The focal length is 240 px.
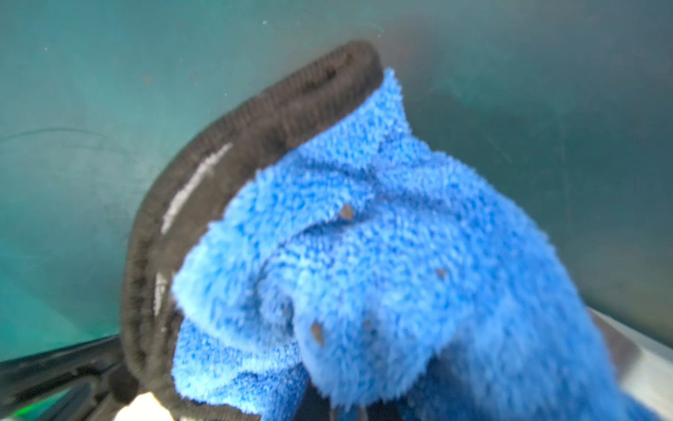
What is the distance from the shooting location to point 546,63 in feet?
0.264

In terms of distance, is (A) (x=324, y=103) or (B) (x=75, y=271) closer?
(A) (x=324, y=103)

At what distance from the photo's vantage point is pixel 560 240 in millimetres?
88

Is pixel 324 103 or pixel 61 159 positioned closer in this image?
pixel 324 103

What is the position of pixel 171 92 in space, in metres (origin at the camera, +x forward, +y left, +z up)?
(0.104, 0.073, 0.049)

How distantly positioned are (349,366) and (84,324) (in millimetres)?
167

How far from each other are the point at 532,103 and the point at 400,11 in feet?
0.180

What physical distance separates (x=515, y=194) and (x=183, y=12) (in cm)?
14.9

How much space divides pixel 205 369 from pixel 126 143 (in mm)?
102

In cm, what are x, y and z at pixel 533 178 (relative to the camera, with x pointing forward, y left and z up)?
(8.6, -7.1, 1.1)

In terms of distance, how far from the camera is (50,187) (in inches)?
4.93

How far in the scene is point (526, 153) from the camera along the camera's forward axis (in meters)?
0.085

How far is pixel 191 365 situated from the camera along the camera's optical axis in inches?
3.20

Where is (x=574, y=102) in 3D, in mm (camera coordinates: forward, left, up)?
(81, -80, 34)

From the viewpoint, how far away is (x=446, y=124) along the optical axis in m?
0.088

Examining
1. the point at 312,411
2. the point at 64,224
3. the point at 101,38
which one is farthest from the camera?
the point at 64,224

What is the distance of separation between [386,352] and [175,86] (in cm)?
12.5

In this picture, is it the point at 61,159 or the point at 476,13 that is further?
the point at 61,159

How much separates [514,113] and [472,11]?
0.036 meters

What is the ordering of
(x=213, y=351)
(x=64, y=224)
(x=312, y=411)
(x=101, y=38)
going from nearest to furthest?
(x=312, y=411) < (x=213, y=351) < (x=101, y=38) < (x=64, y=224)

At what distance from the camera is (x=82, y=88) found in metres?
0.112

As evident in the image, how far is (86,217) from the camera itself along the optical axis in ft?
0.406

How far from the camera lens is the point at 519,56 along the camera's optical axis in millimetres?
81
